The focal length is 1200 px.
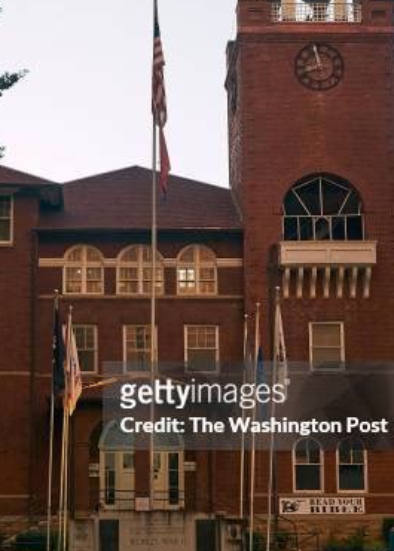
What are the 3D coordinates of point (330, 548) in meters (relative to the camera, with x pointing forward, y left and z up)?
(41.44, -4.58, -9.37)

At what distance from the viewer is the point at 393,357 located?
4374 centimetres

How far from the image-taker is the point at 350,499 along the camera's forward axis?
140ft

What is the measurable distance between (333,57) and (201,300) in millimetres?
10480

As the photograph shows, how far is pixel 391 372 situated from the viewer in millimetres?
43590

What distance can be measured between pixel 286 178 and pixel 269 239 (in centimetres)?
236

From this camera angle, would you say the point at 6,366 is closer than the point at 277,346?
No

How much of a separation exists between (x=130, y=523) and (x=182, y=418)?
59.9 feet

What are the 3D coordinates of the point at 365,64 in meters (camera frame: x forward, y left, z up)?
(45.36, -6.34, 7.97)

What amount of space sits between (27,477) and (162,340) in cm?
700

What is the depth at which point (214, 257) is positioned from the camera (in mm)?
45211

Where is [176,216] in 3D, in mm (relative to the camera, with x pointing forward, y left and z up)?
(45845, 797, 2277)

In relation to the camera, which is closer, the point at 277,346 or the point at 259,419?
the point at 277,346

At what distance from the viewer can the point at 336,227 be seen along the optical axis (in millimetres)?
44990

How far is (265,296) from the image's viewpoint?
4402 cm

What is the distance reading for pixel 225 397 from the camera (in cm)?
4344

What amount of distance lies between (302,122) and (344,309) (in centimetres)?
718

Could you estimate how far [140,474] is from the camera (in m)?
43.2

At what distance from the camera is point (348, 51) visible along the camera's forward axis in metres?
45.3

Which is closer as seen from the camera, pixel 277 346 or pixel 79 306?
pixel 277 346

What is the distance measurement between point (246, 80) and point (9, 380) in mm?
14250
